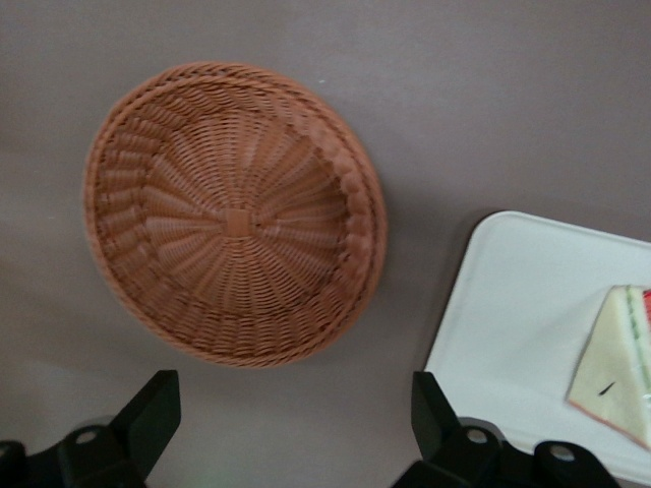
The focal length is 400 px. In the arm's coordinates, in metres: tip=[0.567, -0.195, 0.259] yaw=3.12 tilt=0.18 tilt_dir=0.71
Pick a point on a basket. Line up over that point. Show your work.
Basket: pixel (236, 218)
Where the gripper would land: (346, 234)
Offset right in the picture ~ -0.113 m
Offset up in the picture ~ 0.014 m
Picture right, in the arm's axes = (cos(yaw), sin(yaw)) = (cos(3.12), sin(3.12)) = (-1.000, 0.022)
Picture up, in the arm's axes = (-sin(yaw), cos(yaw)) = (-0.022, -1.000)
Move = offset right * picture right + offset up * picture up = -0.113 * (-1.000, 0.022) + 0.014 * (-0.022, -1.000) = (0.113, -0.016) m
Target = tip + move = (0.567, -0.195) + (0.113, -0.016) = (0.680, -0.211) m
Distance to move = sqrt(0.113**2 + (-0.016)**2) = 0.114 m
Lined up already (within 0.02 m)? 0.114 >= 0.02, so no
